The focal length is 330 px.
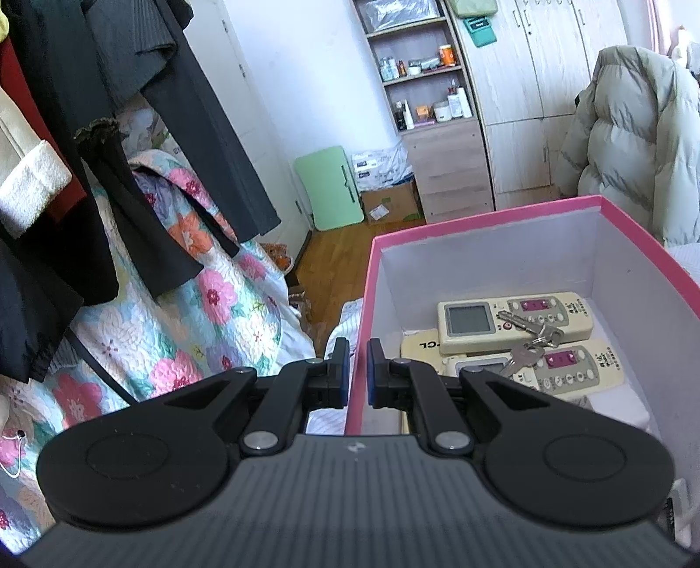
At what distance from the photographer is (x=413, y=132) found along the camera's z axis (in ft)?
5.706

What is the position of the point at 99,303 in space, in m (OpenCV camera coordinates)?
(-0.450, 0.058, 0.445)

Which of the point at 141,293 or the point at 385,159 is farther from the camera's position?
the point at 385,159

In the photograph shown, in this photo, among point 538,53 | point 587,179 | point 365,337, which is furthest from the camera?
point 538,53

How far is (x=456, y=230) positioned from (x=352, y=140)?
2037 mm

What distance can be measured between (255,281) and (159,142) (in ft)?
1.834

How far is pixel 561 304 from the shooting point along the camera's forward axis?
24.6 centimetres

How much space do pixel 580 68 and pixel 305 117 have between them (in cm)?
182.8

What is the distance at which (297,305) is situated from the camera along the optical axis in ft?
4.687

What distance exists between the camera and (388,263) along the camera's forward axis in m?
0.261

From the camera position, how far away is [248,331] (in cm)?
96.2

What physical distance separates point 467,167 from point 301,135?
1.156 metres

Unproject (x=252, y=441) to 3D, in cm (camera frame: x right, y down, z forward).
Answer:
(-2.1, 3.5, 5.8)

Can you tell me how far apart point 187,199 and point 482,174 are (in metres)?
1.610

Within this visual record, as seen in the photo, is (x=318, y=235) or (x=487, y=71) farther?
(x=318, y=235)

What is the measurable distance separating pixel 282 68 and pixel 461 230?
217.4cm

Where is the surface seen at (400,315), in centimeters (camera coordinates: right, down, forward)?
(4.3, 4.0, 28.8)

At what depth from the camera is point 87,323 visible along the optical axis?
0.471m

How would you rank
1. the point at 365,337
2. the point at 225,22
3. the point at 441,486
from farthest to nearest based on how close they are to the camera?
the point at 225,22 → the point at 365,337 → the point at 441,486

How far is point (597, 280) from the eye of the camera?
0.237 meters

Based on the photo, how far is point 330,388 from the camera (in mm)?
94

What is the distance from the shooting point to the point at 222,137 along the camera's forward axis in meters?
0.735

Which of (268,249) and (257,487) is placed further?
(268,249)
